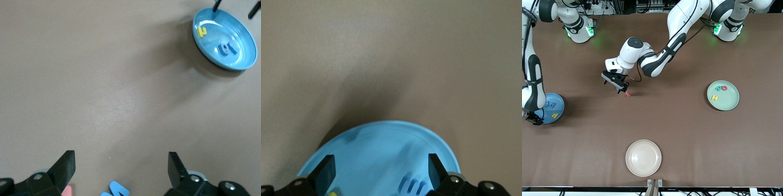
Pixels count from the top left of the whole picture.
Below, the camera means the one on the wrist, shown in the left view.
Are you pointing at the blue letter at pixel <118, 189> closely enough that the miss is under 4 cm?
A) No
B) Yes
A
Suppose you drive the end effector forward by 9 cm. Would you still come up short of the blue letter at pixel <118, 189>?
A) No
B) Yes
A
